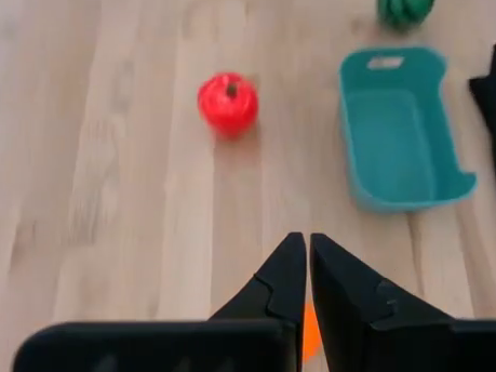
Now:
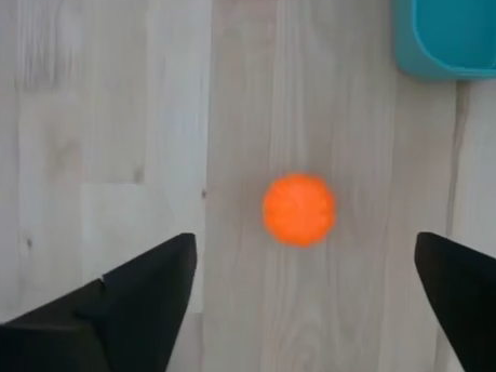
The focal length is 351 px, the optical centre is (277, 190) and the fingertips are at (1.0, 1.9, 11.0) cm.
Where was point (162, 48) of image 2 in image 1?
[176, 206]
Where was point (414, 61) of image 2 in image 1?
[365, 202]
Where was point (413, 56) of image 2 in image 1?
[362, 198]
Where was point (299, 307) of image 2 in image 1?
out of view
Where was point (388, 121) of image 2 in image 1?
[358, 250]
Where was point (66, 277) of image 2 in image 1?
out of view
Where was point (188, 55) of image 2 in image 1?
[195, 209]
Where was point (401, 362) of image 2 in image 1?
out of view
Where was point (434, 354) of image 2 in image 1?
out of view
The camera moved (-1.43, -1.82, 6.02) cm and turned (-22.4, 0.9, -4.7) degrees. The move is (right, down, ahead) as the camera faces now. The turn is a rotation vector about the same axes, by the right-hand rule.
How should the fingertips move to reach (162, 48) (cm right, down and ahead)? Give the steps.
Same point in image 1: (176, 206)
Lens distortion: small
With the camera's turn undone = (176, 206) rotated by (22.4, -0.9, 4.7) degrees = (168, 54)
Parallax in x = 168 - 162 = 6 px, too small to triangulate
Estimated depth ≈ 25.1 cm
Right of the camera = (x - centre x) * depth / focal length = (162 - 277) * 25.1 / 351 = -8.2 cm
Down from the camera = (y - centre y) * depth / focal length = (48 - 190) * 25.1 / 351 = -10.2 cm
From the fingertips = (right, down, depth) - fingertips = (-8.2, -10.2, 25.1) - (1.0, 1.9, 11.0) = (-9.2, -12.1, 14.1) cm
Between the fingers? no
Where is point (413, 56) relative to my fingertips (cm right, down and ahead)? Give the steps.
Same point in image 1: (362, 198)
Lens distortion: small
With the camera's turn undone = (362, 198) rotated by (22.4, -0.9, 4.7) degrees = (367, 63)
Parallax in x = 367 - 413 = -46 px
Pixels from centre = 367 - 277 = 90 px
Depth = (focal length * move right - pixels from centre * move ahead) / parallax = (351 * (-1.43) - 90 * 6.02) / (-46) = (-501.93 - 541.8) / (-46) = -1043.73 / (-46) = 22.7 cm
Right of the camera = (x - centre x) * depth / focal length = (413 - 277) * 22.7 / 351 = 8.8 cm
Down from the camera = (y - centre y) * depth / focal length = (56 - 190) * 22.7 / 351 = -8.7 cm
From the fingertips = (right, down, depth) - fingertips = (8.8, -8.7, 22.7) - (1.0, 1.9, 11.0) = (7.8, -10.6, 11.7) cm
Between the fingers? no
